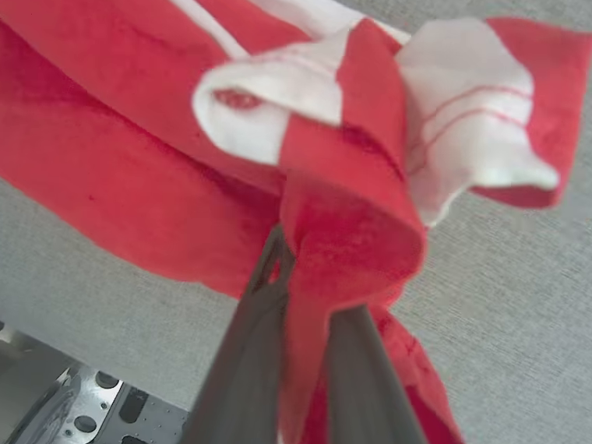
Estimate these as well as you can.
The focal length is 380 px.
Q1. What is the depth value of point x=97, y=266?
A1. Approx. 179 mm.

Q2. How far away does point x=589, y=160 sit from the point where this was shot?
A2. Approx. 159 mm.

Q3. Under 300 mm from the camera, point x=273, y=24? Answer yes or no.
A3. Yes.

